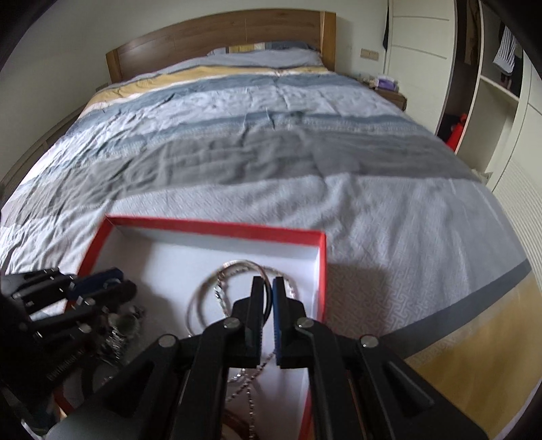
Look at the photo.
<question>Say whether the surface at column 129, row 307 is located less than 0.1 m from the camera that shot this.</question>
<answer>No.</answer>
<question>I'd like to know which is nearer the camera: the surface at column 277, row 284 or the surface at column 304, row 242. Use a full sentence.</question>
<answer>In the comparison between the surface at column 277, row 284 and the surface at column 304, row 242, the closer to the camera is the surface at column 277, row 284.</answer>
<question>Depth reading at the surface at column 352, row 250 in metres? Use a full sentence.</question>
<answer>From the lens, the surface at column 352, row 250 is about 0.170 m away.</answer>
